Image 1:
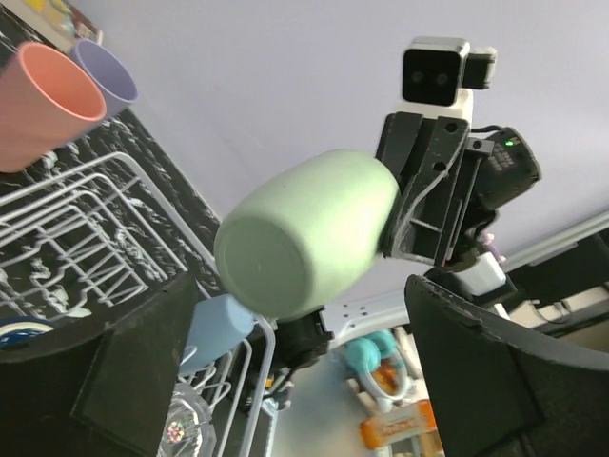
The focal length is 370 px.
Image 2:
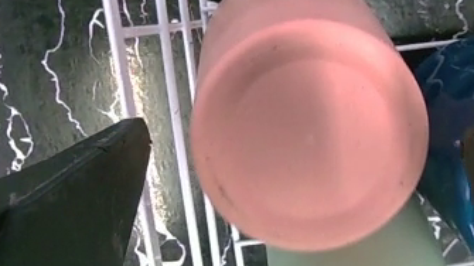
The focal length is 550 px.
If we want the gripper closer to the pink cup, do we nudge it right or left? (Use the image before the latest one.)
Left

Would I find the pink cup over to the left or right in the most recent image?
Right

